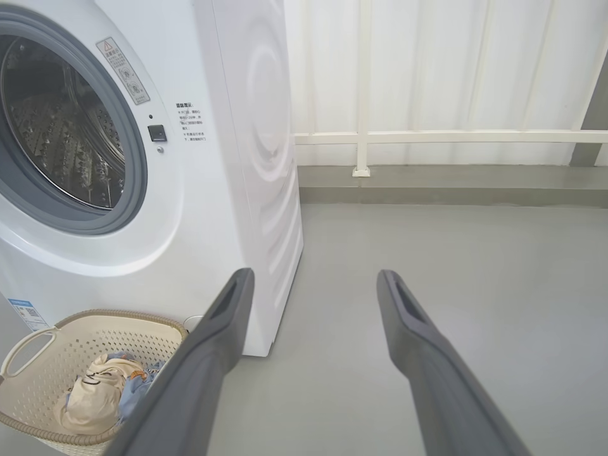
Ranking the white railing located at column 503, row 135 and pixel column 402, row 171 by distance from the camera, which comes out farther?
(1) the white railing located at column 503, row 135
(2) pixel column 402, row 171
(2) pixel column 402, row 171
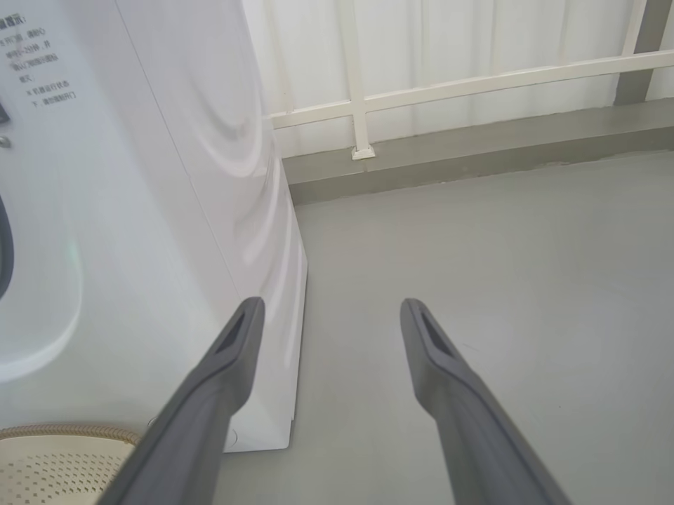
Ranking the washer located at column 154, row 211 and the basket located at column 48, row 428 by distance from the camera, which comes out farther?
(1) the washer
(2) the basket
(2) the basket
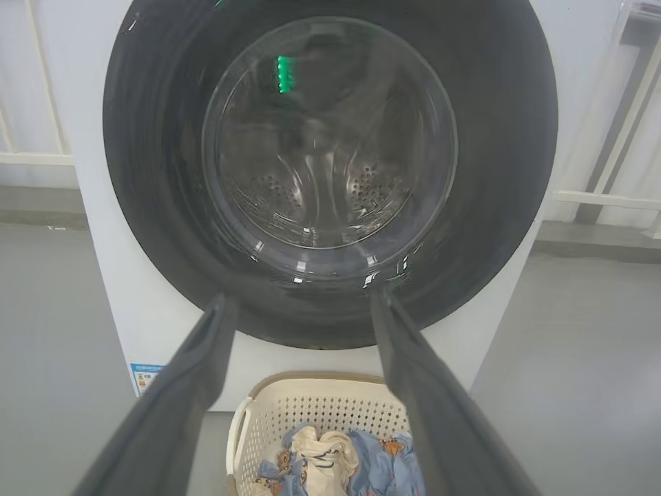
Ranking pixel column 613, row 125 and the drum located at column 328, row 200 by distance from the camera, which comes out farther?
(1) the drum located at column 328, row 200
(2) pixel column 613, row 125
(2) pixel column 613, row 125
